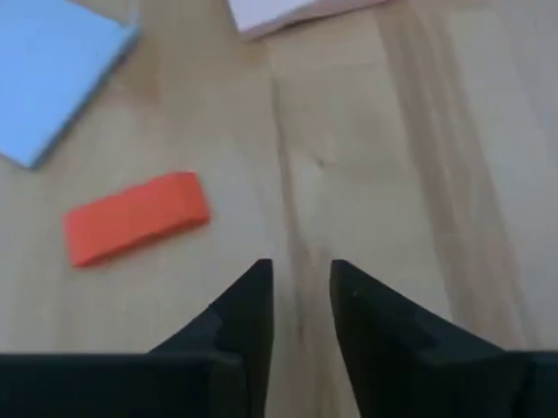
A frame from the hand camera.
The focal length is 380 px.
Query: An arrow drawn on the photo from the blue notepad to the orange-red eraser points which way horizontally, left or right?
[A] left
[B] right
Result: [B] right
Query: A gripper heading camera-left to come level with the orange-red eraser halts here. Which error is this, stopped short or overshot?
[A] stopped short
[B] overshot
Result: [A] stopped short
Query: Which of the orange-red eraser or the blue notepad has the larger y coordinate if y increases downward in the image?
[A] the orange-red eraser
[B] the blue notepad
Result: [A] the orange-red eraser
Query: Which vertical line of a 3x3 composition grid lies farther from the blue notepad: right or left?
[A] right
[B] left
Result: [A] right
